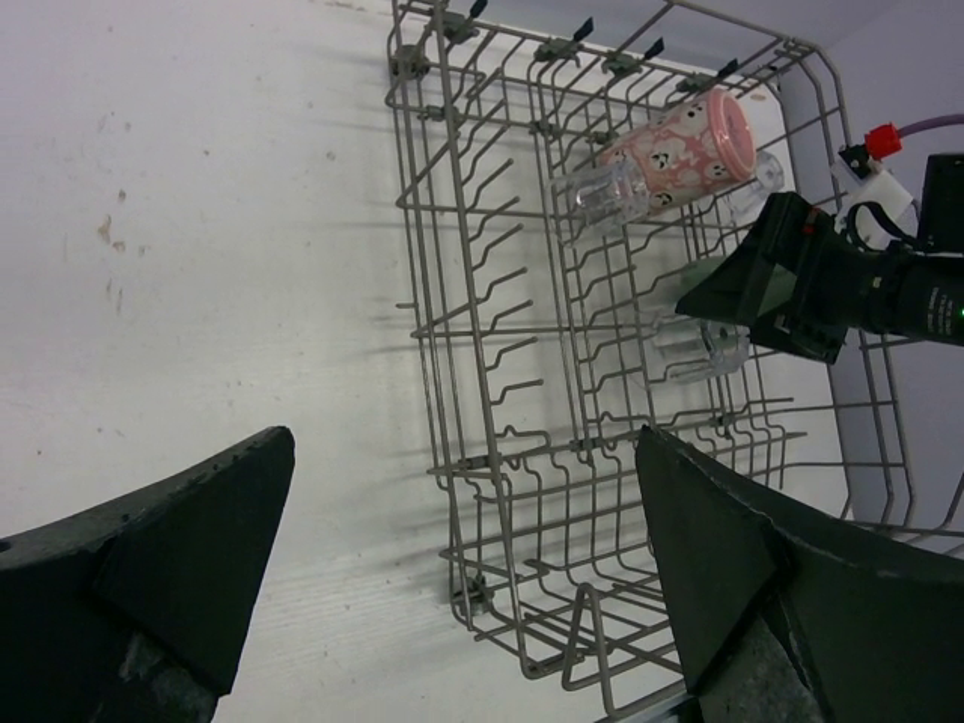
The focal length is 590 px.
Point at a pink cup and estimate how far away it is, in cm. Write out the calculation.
Pixel: (677, 146)
Opposite edges: (662, 116), (701, 196)
Span in the image = √((701 − 662)² + (196 − 116)²) = 89 px
Physical span ≈ 8.0 cm
Depth = focal length × physical span ÷ span in the image = 590 × 8.0 ÷ 89 = 53.0 cm
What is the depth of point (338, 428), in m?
0.482
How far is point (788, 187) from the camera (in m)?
0.801
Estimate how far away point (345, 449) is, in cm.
48.2
